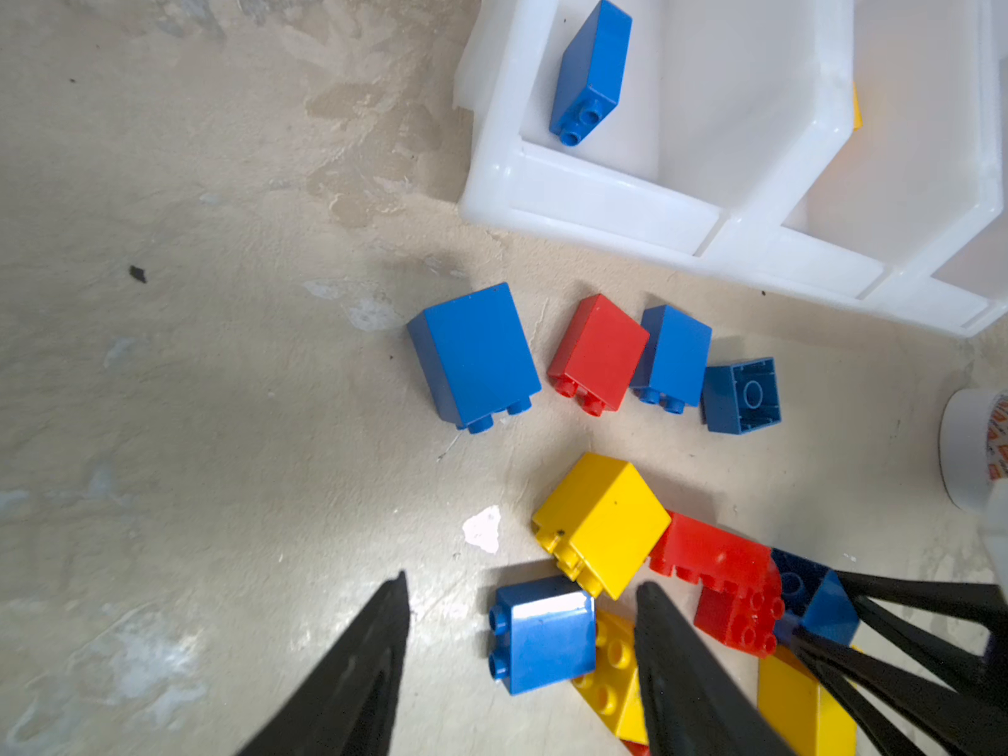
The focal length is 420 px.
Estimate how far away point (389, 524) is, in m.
0.16
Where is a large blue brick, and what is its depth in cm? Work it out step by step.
Position in the image: (470, 342)
Opposite edges: (455, 299), (495, 412)
Size in the image = sqrt((495 - 455)**2 + (412 - 299)**2) = 120 px
Actual size ~ 3.8 cm
Distance from the camera = focal length * actual size / size in the image = 420 * 3.8 / 120 = 13.3 cm
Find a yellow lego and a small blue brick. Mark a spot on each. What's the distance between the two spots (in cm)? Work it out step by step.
Yellow lego: pixel (601, 523), depth ~ 16.2 cm
Small blue brick: pixel (542, 615), depth ~ 16.7 cm
Gap in the image plane ~ 4.2 cm
Depth gap = 16.7 - 16.2 = 0.5 cm
Total distance = sqrt(gap in the image plane**2 + depth gap**2) = sqrt(4.2**2 + 0.5**2) = 4.2 cm
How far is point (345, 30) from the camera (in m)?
0.16
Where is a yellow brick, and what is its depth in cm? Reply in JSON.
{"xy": [802, 712], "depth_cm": 21.0}
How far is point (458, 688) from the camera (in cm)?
16.7
